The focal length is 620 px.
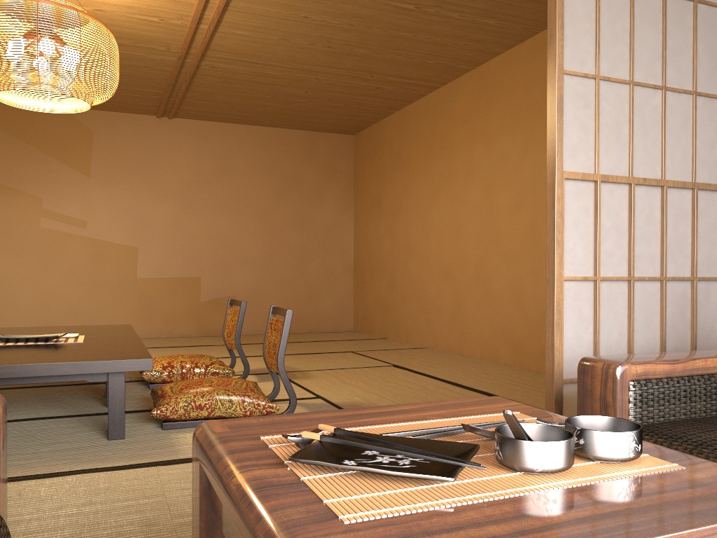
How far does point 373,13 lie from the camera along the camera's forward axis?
13.9 ft

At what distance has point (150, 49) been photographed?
4.92 metres

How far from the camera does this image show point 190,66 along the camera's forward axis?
17.4ft

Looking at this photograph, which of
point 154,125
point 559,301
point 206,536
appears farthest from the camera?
point 154,125

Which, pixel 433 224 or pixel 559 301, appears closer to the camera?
pixel 559 301

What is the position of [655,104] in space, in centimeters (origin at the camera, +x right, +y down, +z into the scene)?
(161, -96, 336)

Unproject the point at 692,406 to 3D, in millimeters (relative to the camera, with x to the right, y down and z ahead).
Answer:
(744, 278, 1381)

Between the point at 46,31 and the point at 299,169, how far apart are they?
4331 millimetres

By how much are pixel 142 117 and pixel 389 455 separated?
22.9ft

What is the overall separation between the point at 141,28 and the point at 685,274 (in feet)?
13.0

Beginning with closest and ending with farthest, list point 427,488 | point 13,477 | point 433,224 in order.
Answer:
1. point 427,488
2. point 13,477
3. point 433,224

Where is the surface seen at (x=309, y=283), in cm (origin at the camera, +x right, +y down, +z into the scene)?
(-60, 2, 770)

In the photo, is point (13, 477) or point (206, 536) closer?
point (206, 536)

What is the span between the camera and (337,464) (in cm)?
64

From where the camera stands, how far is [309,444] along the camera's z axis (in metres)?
0.75

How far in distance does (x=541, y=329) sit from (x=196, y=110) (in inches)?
173

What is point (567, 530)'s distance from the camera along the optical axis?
51 centimetres

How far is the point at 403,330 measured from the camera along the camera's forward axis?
21.7 feet

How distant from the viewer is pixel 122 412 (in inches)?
106

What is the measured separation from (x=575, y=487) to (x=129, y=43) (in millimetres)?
5068

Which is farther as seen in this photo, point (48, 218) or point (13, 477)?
point (48, 218)

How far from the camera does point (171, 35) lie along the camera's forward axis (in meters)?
4.63

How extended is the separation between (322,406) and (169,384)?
807mm
